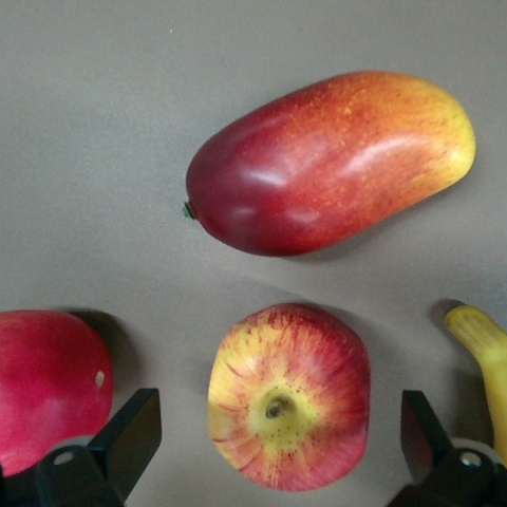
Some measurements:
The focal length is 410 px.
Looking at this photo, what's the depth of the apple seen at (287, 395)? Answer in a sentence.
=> From the viewpoint of this photo, the apple seen at (287, 395) is 5.9 in away.
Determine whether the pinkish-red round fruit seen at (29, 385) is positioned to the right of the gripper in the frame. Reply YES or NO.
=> NO
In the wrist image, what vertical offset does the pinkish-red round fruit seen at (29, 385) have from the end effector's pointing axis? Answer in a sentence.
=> The TCP, moving up or down in the tool frame to center on the pinkish-red round fruit seen at (29, 385), needs to go 0.4 in up.
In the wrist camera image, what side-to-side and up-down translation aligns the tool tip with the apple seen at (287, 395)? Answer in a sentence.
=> For a straight-on approach to the apple seen at (287, 395), shift the end effector 0.1 in to the right and 0.5 in up.
